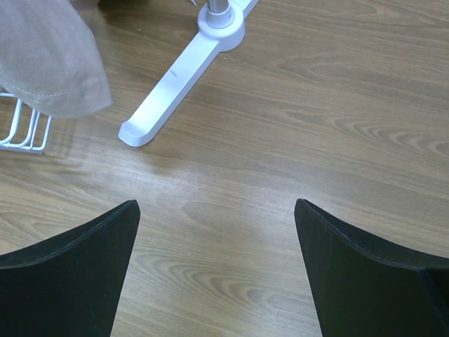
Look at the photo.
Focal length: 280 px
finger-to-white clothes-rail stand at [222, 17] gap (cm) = 25
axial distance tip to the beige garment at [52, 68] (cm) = 8
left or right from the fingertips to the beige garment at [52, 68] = left
